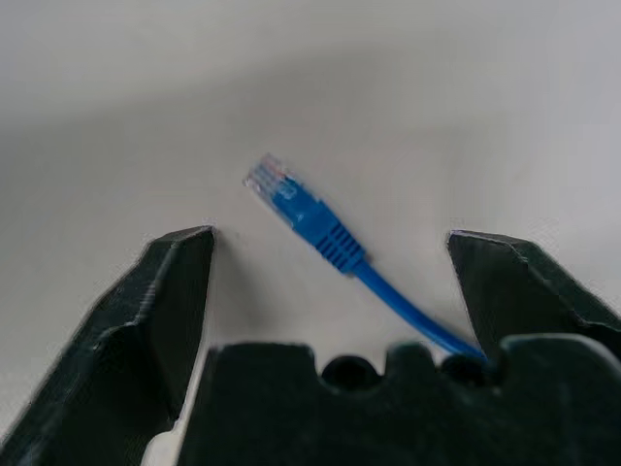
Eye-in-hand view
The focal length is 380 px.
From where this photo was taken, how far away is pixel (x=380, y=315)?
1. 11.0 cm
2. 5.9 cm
1
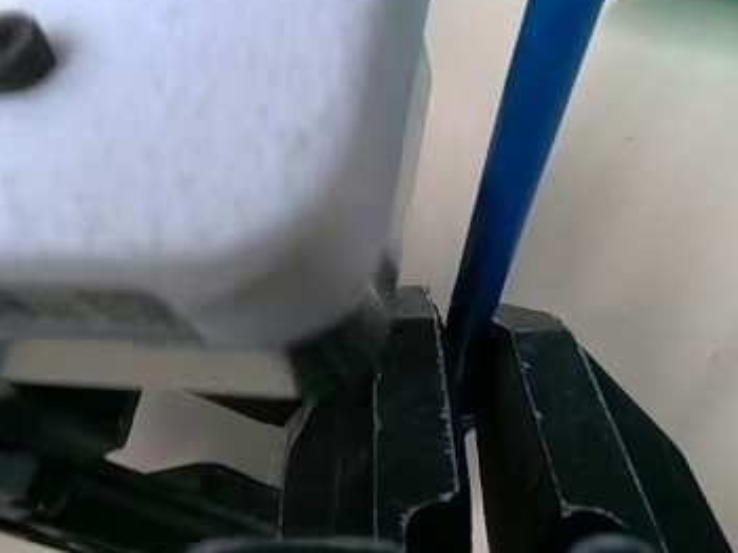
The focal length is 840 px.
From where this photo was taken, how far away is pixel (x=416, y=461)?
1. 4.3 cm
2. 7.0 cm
2
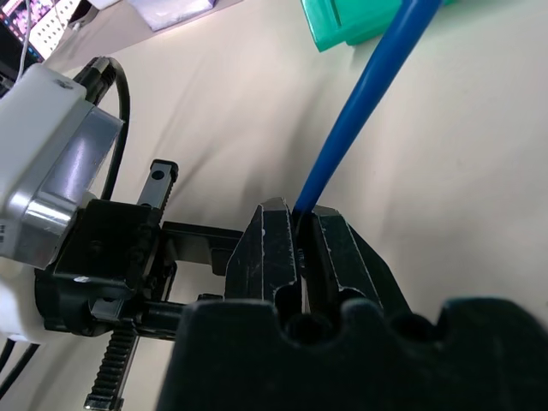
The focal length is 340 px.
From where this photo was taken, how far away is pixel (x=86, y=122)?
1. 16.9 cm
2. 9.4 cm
2
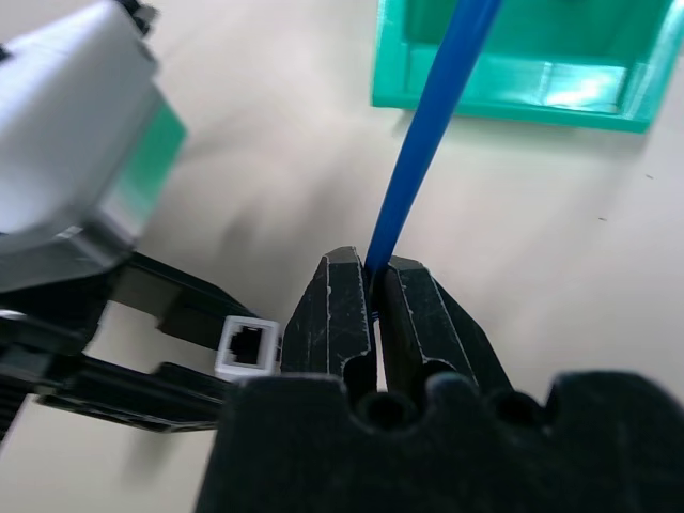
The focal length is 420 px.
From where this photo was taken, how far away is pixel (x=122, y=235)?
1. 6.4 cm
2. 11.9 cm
1
